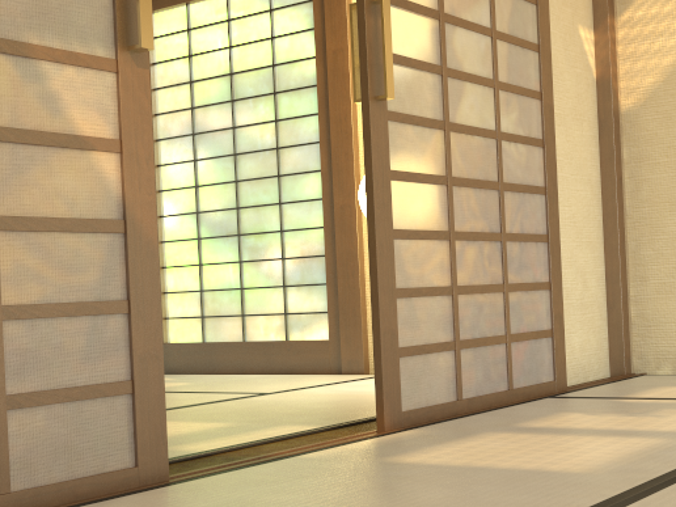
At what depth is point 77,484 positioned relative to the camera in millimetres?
2426

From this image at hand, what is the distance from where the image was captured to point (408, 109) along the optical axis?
144 inches

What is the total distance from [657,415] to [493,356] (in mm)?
686

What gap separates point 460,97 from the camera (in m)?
3.95

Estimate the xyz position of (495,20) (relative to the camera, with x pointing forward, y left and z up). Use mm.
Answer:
(4207, -561, 829)

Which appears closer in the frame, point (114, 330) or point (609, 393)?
point (114, 330)

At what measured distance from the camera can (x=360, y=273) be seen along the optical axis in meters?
5.95

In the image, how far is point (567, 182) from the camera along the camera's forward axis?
490 cm

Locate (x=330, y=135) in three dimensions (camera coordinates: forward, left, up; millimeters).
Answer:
(6047, 39, 608)

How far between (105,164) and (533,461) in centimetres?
119

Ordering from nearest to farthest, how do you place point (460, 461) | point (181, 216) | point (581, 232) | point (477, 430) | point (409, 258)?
point (460, 461), point (477, 430), point (409, 258), point (581, 232), point (181, 216)

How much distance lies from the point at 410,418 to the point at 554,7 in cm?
213

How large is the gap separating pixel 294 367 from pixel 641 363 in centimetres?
189

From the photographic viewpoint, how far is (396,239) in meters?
3.56

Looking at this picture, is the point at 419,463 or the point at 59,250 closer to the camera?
the point at 59,250

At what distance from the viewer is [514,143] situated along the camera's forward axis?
4.27 meters

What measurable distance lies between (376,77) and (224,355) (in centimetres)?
328

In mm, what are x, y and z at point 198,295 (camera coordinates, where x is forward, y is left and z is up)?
(6658, 804, -242)

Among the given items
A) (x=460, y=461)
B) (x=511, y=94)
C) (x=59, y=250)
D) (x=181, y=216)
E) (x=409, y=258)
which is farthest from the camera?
(x=181, y=216)

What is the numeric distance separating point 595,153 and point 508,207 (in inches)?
43.9

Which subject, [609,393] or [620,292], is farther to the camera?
[620,292]

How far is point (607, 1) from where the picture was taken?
519cm

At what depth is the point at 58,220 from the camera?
2.44 meters
